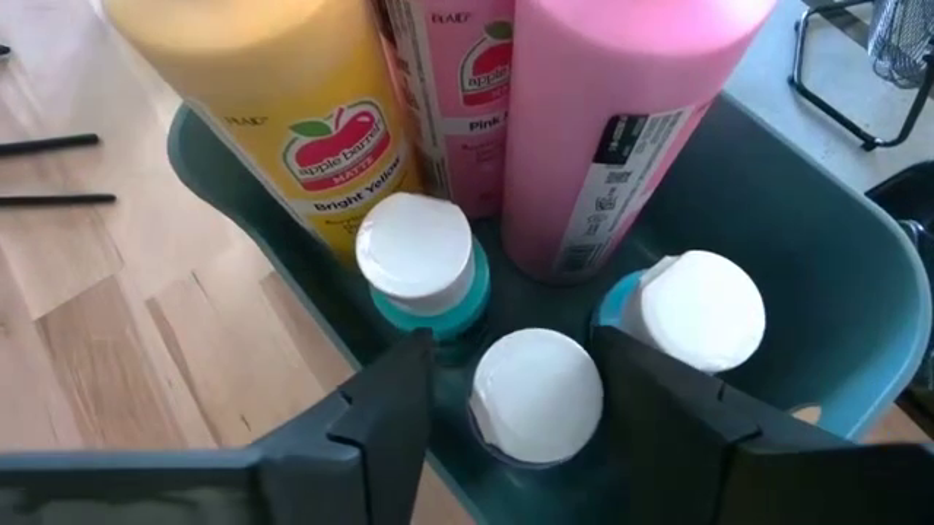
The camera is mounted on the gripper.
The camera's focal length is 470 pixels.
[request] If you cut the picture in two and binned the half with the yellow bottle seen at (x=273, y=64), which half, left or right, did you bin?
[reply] Left
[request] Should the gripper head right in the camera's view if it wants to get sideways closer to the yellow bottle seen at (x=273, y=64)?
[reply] No
